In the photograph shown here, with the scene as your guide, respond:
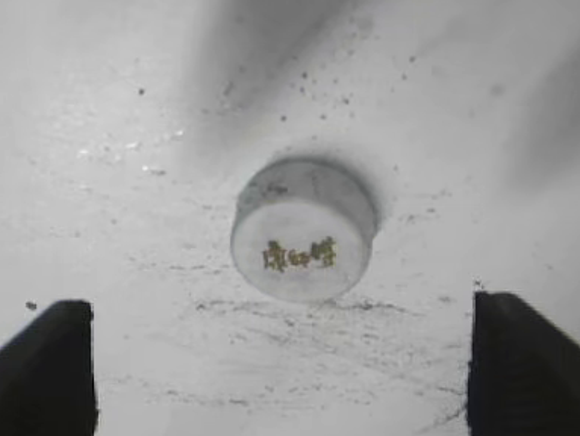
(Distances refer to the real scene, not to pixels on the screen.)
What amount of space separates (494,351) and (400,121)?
1.98 inches

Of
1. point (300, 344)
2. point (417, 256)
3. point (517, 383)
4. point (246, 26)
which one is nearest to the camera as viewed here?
point (517, 383)

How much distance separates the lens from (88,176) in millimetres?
161

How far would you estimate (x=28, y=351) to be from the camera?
9.8 cm

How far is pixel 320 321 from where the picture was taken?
7.04 inches

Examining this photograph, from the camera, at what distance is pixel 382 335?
178mm

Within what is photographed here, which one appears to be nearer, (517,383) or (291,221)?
(517,383)

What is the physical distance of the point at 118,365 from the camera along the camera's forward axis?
0.660 feet

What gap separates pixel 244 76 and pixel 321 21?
0.019m

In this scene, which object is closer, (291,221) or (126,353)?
(291,221)

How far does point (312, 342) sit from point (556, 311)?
0.188ft

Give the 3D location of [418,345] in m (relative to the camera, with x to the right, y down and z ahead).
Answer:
(0.031, 0.031, 0.178)

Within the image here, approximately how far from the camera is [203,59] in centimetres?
13.8

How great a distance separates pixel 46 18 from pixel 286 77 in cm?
4.6

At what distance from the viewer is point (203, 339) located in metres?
0.189

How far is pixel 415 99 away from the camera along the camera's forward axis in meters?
0.136

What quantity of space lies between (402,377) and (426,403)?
11 mm

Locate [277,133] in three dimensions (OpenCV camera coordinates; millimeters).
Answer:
(-2, -17, 146)

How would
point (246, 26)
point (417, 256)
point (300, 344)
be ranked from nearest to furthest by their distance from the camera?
point (246, 26) → point (417, 256) → point (300, 344)

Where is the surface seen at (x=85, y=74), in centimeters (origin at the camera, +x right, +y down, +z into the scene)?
(-4.0, -2.8, 14.4)

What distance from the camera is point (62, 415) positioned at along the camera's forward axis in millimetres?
105

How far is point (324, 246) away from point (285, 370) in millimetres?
56
